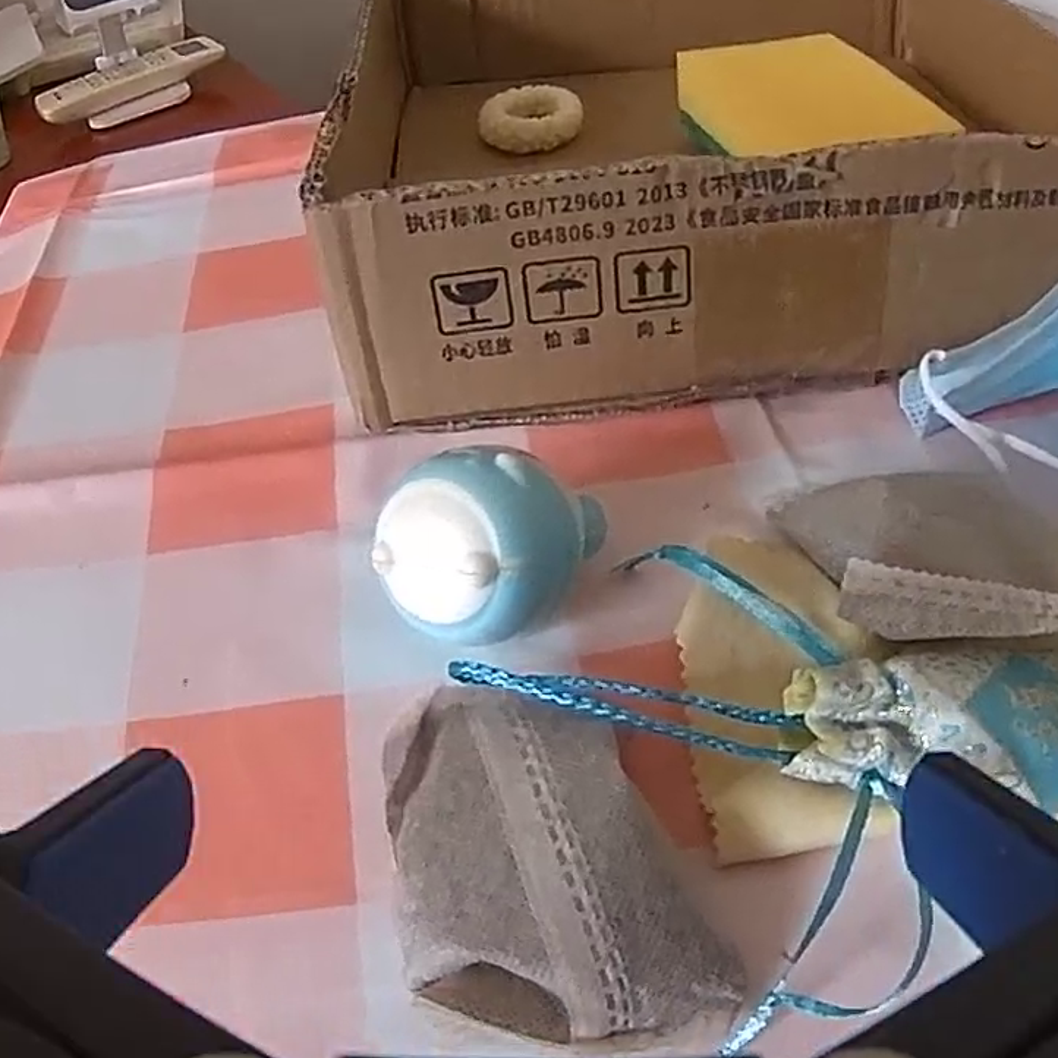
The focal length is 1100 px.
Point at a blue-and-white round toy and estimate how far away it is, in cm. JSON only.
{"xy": [482, 539], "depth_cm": 23.2}
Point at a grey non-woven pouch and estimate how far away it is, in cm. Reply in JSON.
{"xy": [929, 553], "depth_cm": 22.2}
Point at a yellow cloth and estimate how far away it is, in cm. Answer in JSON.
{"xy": [759, 816], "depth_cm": 21.2}
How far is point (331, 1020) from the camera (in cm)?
19.4
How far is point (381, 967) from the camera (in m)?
0.202
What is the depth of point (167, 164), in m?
0.475
